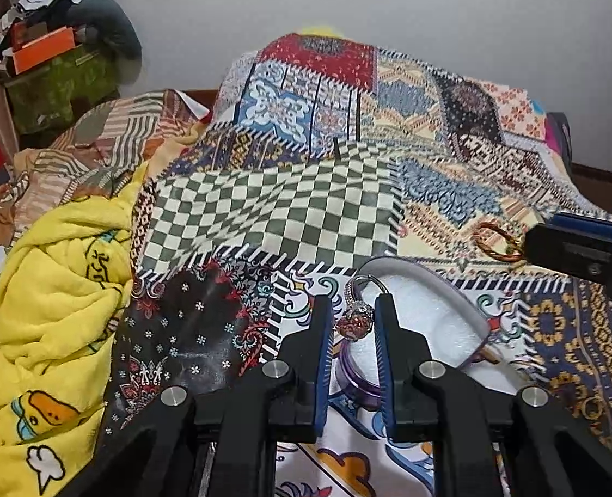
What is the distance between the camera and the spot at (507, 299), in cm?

24.2cm

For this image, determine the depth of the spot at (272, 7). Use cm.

112.8cm

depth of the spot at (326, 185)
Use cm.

29.8cm

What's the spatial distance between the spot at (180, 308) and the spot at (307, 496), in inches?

6.4in

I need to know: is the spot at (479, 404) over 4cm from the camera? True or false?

true

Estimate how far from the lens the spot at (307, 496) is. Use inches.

6.0in

